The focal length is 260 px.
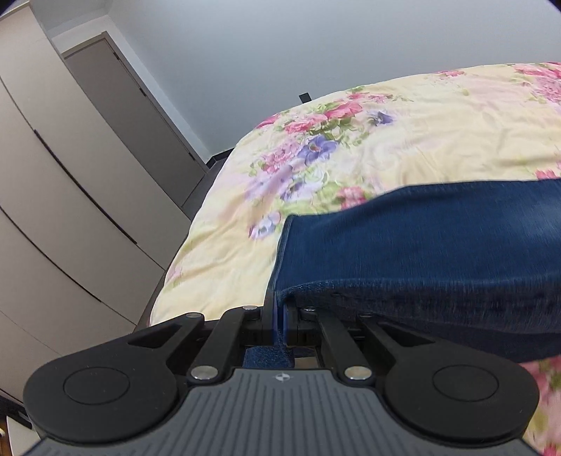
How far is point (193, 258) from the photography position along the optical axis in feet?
1.626

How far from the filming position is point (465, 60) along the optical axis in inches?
45.57

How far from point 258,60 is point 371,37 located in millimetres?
908

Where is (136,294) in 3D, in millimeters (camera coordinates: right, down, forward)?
(-869, 363, 1374)

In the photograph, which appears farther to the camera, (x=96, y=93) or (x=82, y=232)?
(x=96, y=93)

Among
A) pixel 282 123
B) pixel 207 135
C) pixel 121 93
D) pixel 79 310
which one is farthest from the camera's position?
pixel 207 135

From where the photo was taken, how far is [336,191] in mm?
459

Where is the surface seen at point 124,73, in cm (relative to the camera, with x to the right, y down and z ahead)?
(-151.3, -154.9, 183.9)

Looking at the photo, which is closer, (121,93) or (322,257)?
(322,257)

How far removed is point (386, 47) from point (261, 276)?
5.957 feet

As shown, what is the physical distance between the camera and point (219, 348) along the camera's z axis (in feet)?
0.238

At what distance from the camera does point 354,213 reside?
392 mm

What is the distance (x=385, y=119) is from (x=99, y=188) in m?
1.481

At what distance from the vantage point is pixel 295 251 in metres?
0.403

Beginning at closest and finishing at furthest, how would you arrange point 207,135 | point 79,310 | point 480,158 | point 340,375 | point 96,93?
point 340,375
point 480,158
point 79,310
point 96,93
point 207,135

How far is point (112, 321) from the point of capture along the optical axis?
1.205 meters

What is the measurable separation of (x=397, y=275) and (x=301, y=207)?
233 millimetres

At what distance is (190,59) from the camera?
6.185ft

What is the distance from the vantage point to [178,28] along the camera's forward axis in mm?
1638

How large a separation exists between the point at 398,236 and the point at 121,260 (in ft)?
4.865

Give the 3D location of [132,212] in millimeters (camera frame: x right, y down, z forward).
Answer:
(-910, -132, 1411)

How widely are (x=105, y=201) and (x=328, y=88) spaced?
1.751 metres

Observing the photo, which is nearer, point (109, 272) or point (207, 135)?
point (109, 272)
